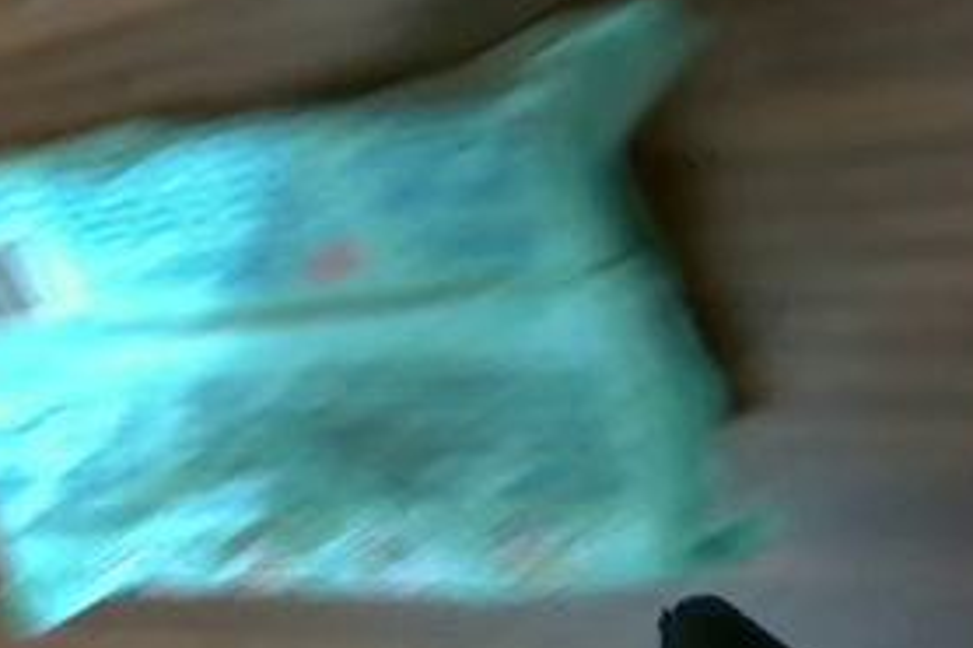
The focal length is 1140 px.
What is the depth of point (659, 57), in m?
0.146
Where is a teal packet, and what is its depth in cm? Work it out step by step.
Location: (313, 362)
Endpoints: (270, 113), (382, 594)
Span in pixels = sqrt((382 - 270)**2 + (594 - 113)**2) = 494 px
Physical span ~ 6.6 cm
Distance from the camera = focal length * physical span / span in pixels = 1140 * 6.6 / 494 = 15.2 cm
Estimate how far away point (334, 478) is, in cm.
15.0
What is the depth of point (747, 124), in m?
0.147
